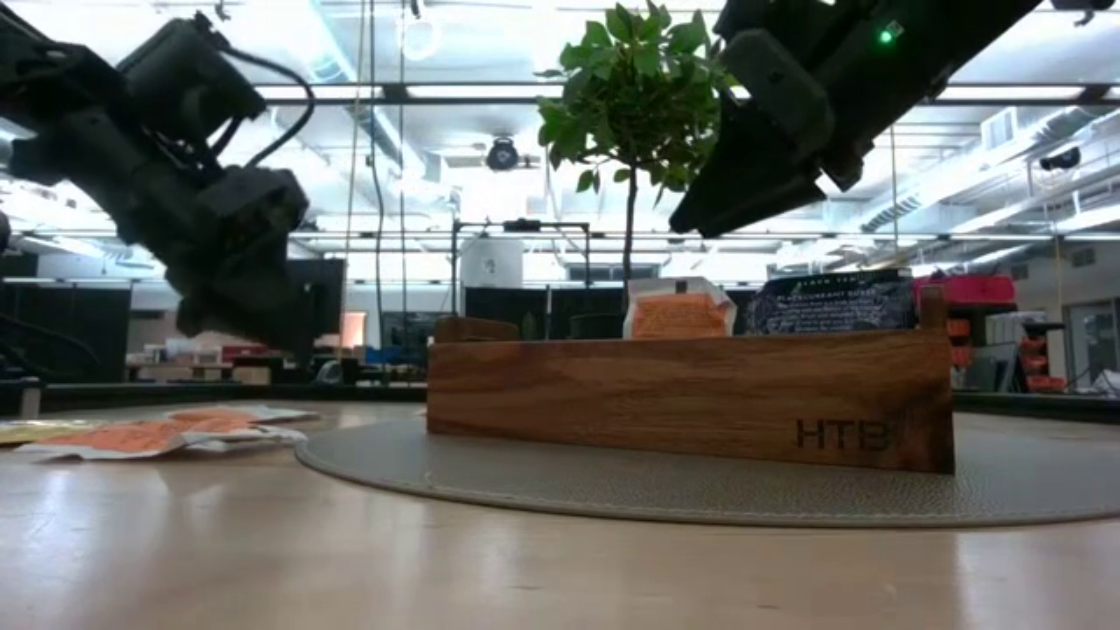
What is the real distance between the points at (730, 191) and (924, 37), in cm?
10.7
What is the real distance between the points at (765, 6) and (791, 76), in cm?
7.4
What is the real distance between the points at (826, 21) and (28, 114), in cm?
48.9
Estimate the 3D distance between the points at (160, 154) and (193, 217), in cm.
10.3
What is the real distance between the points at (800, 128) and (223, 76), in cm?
36.9
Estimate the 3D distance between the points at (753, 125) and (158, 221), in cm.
37.0
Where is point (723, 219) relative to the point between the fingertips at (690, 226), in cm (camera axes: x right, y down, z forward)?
2.4, -0.6, 1.3
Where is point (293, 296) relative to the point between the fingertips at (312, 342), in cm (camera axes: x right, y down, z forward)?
-0.2, -3.3, -2.5
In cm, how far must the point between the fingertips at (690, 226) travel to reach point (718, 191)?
4.8
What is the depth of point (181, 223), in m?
0.38
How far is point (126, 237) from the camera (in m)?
0.39
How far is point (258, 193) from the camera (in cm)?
34.3
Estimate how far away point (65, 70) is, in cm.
35.8
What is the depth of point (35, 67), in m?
0.36
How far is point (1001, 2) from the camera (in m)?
0.25
